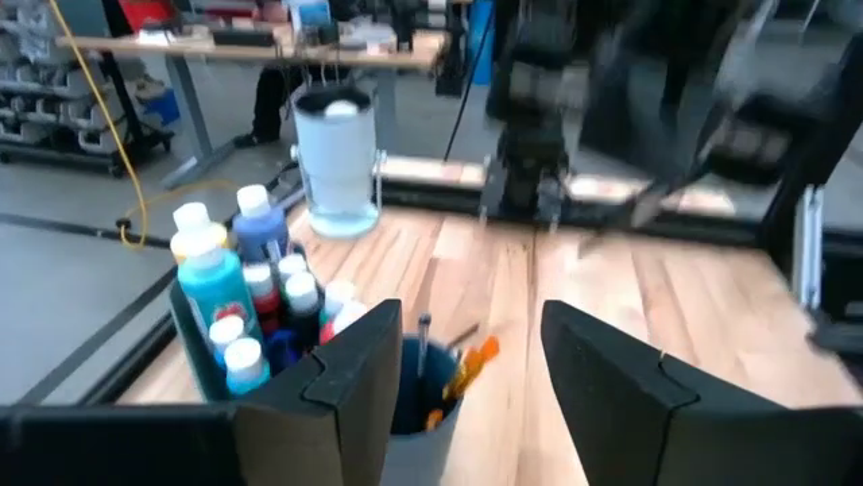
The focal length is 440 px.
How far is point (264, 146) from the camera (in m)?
2.99
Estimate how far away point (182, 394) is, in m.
0.43
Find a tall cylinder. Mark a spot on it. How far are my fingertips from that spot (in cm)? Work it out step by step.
Where the fingertips would meet: at (475, 323), depth ≈ 11.0 cm
Tall cylinder: at (337, 141), depth ≈ 55.9 cm
Forward = object depth - fingertip depth = 55.9 - 11.0 = 44.9 cm
Right of the fingertips ≈ -13.5 cm
Down from the fingertips ≈ -15.4 cm
Straight-line distance = sqrt(forward^2 + right^2 + down^2) = sqrt(44.9^2 + (-13.5)^2 + (-15.4)^2) = 49.3 cm
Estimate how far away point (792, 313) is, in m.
0.53
